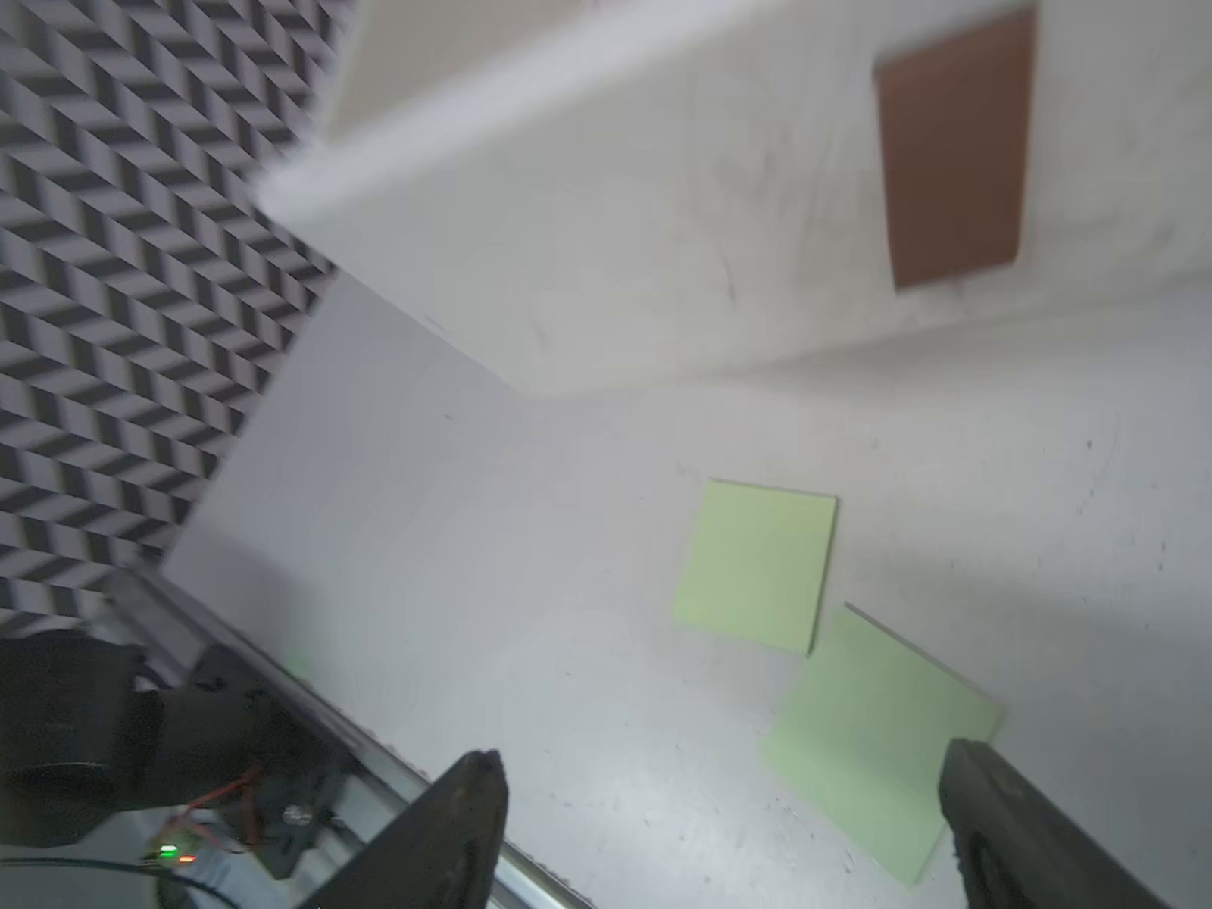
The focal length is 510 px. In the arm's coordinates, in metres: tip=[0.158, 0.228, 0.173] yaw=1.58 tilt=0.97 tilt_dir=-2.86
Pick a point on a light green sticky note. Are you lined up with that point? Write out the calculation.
Light green sticky note: pixel (872, 717)
Spot straight below the gripper: (818, 747)
Offset right in the picture ≈ 0.024 m
Offset up in the picture ≈ 0.011 m
Picture right, in the arm's axes = (cos(yaw), sin(yaw)) = (cos(1.58), sin(1.58)) = (-0.009, 1.000)
Picture up, in the arm's axes = (-sin(yaw), cos(yaw)) = (-1.000, -0.009)
Move = offset right × picture right + offset up × picture up = 0.024 × (-0.009, 1.000) + 0.011 × (-1.000, -0.009) = (-0.011, 0.024) m
New position = tip + move = (0.158, 0.228) + (-0.011, 0.024) = (0.147, 0.252) m
Distance to move = √((-0.011)² + 0.024²) = 0.026 m
Lined up (within 0.02 m)? 0.026 ≥ 0.02, so no
